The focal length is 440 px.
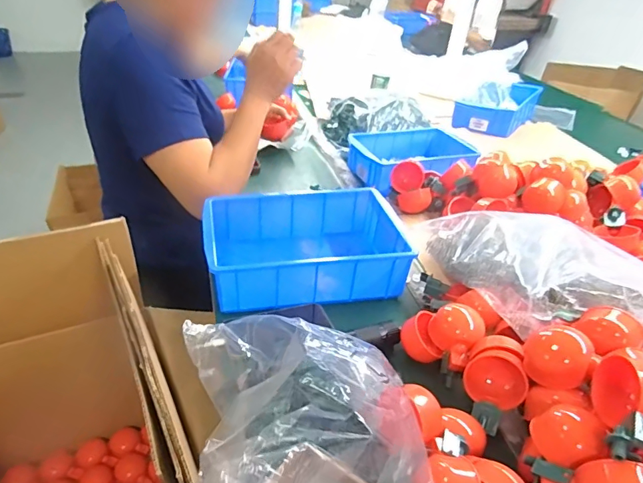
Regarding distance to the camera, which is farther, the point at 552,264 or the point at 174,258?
the point at 174,258

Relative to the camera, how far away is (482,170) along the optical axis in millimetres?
838

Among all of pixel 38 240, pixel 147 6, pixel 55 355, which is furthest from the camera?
pixel 147 6

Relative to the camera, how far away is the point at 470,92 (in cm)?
140.3

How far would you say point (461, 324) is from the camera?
55.6cm

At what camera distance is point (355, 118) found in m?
1.189

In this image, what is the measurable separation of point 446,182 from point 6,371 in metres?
0.863

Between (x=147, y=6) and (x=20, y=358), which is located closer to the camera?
(x=20, y=358)

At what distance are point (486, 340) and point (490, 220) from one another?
0.202 meters

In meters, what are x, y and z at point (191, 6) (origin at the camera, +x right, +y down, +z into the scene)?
(-0.251, -0.435, 0.884)

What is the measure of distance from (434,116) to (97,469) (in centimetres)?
128.2

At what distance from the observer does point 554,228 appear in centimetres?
66.5

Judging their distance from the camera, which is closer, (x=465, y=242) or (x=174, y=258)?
(x=465, y=242)

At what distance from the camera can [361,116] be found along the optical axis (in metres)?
1.166

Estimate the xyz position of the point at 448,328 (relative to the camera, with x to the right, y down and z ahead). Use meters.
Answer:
(0.155, 0.111, 0.556)

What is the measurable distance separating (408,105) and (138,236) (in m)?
0.740

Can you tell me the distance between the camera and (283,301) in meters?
0.633

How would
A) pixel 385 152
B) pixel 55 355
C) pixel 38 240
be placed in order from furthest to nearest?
pixel 385 152
pixel 55 355
pixel 38 240

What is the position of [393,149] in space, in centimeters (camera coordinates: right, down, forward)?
(16.3, -20.7, 110.4)

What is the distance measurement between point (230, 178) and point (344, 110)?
0.571m

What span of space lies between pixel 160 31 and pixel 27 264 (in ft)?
1.679

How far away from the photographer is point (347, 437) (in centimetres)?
26.8

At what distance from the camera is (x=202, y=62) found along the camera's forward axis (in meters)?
0.946
